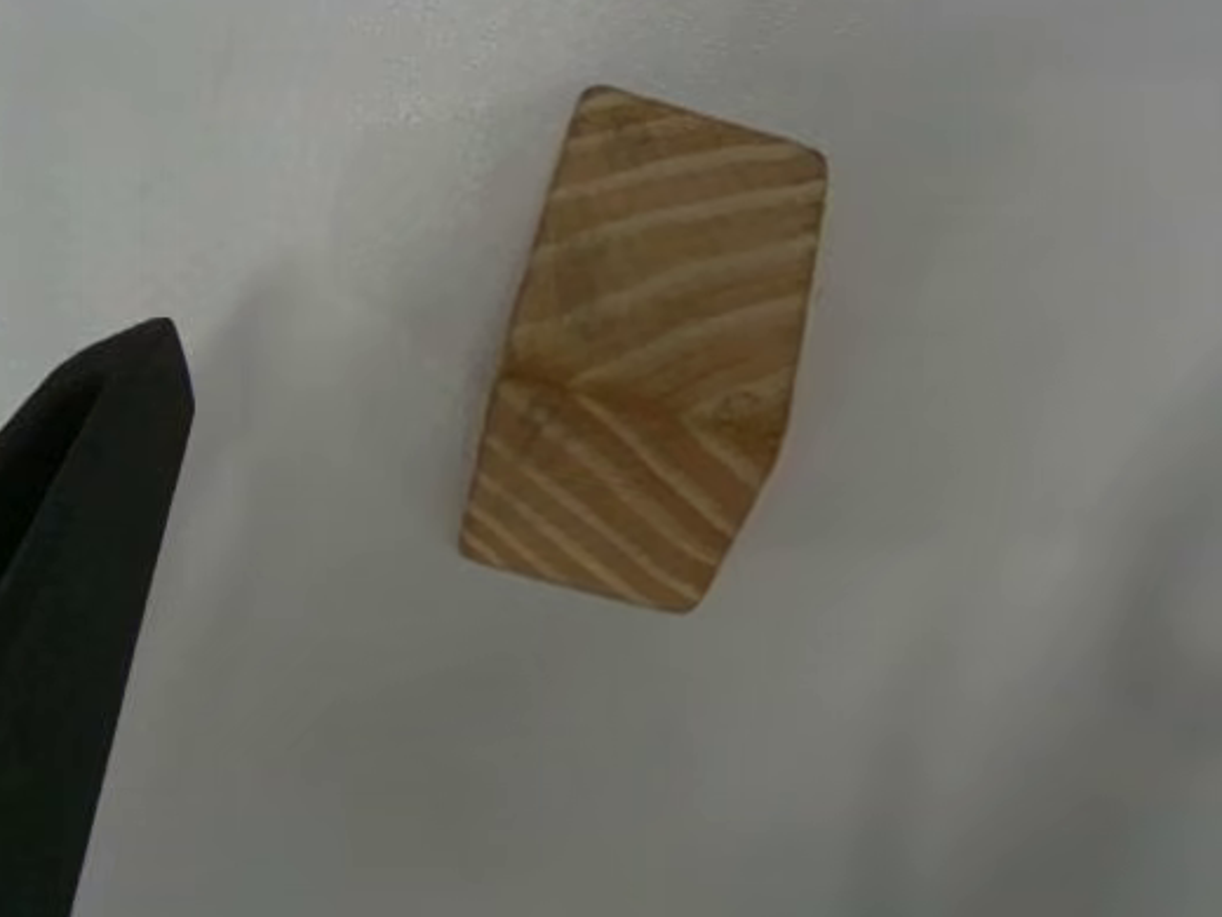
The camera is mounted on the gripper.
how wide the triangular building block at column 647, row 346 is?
25 mm.
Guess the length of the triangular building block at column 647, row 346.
48 mm.
